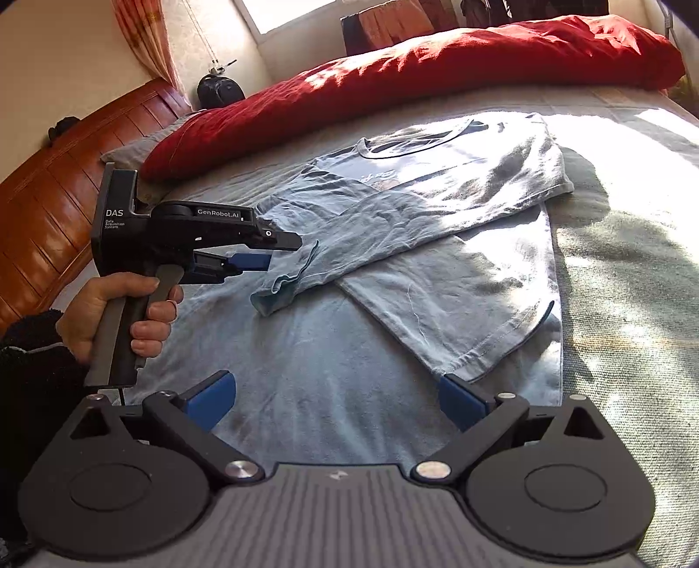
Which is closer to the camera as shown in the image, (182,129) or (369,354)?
(369,354)

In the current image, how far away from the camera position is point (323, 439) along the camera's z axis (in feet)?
0.587

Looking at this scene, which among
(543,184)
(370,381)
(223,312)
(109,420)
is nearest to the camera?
(109,420)

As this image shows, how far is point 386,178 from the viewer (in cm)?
37.7

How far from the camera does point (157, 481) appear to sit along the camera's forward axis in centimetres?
4.7

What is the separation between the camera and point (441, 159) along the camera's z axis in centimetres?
35.8

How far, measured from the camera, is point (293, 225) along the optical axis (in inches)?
14.89

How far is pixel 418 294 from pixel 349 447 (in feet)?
0.370

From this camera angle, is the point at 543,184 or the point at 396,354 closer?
the point at 396,354

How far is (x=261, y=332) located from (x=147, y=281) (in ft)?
0.340

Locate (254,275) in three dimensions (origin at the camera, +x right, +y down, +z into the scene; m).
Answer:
(-0.090, -0.027, 0.337)

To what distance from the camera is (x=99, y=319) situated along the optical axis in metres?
0.205

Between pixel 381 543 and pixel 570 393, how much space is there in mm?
152

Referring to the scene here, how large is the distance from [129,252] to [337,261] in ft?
0.586

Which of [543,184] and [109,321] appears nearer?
[109,321]

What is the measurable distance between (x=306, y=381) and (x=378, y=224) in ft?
0.537

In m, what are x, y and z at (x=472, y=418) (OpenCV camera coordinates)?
(0.045, 0.040, 0.099)

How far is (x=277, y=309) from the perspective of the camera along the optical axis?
27.8 cm

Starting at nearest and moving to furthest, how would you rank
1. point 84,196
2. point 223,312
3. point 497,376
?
point 497,376
point 223,312
point 84,196

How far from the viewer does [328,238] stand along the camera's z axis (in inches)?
12.86

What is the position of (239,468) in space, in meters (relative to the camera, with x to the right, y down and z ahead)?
(-0.020, 0.034, 0.057)

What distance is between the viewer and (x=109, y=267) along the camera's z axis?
0.707ft

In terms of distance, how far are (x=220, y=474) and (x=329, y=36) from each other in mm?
2679
